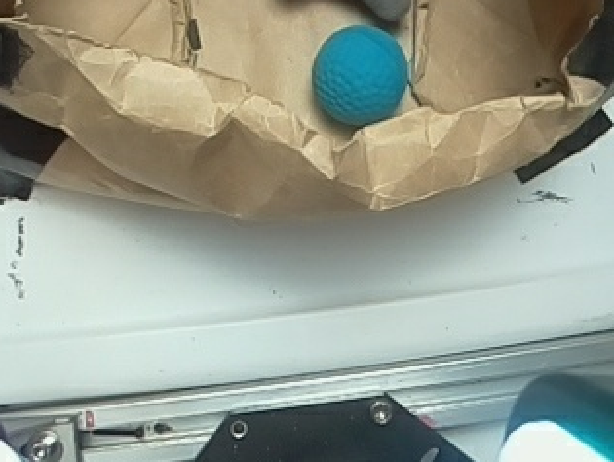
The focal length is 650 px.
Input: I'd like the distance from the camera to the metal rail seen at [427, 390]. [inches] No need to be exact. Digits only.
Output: 11
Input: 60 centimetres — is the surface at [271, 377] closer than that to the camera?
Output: Yes.
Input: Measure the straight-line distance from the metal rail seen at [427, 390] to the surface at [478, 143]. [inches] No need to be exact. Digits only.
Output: 5
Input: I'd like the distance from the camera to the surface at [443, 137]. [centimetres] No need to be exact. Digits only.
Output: 19
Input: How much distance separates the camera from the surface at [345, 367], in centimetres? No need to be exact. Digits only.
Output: 29
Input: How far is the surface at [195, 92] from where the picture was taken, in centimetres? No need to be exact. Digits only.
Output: 18
